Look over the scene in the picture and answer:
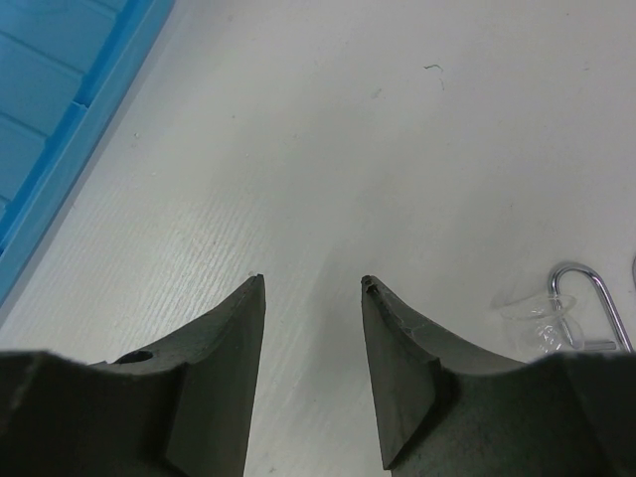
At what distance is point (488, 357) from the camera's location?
0.242 feet

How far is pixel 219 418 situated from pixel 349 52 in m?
0.213

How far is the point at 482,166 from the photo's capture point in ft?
0.719

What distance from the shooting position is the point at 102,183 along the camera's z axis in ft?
0.720

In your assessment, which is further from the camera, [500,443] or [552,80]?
[552,80]

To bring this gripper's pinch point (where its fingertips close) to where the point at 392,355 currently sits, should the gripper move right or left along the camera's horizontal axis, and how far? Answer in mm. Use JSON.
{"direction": "right", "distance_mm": 19}

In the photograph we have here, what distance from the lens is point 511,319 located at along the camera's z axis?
0.210m

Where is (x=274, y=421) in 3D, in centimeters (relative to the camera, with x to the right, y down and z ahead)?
(-2.3, 9.7, 20.5)

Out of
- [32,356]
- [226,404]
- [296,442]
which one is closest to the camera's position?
[32,356]

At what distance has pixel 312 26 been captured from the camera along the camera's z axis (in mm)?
229

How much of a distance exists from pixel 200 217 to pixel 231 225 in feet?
0.059

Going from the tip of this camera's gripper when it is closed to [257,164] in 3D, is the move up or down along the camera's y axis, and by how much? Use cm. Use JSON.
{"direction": "up", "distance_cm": 6.0}

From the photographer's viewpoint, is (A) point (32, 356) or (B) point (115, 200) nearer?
(A) point (32, 356)

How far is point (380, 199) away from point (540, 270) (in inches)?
3.81

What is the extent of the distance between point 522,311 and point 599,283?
0.045 meters

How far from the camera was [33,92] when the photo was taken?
0.719 feet

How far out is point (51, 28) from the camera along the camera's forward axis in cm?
22.3

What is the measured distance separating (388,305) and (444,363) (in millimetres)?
42

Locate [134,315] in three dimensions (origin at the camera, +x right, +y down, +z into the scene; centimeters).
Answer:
(-10.0, 4.1, 21.1)

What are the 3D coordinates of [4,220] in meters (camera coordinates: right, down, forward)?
(-0.173, -0.011, 0.212)

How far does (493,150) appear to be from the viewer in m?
0.220

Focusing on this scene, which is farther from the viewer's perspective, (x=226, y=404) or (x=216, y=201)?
(x=216, y=201)

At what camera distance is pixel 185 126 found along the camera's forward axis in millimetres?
223

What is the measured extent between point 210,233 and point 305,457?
5.15 inches

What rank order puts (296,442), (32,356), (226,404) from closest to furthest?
1. (32,356)
2. (226,404)
3. (296,442)

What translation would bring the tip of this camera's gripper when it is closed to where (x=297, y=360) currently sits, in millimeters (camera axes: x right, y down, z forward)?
(-9, 48, 59)

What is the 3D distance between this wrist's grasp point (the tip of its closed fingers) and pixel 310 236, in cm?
6.9
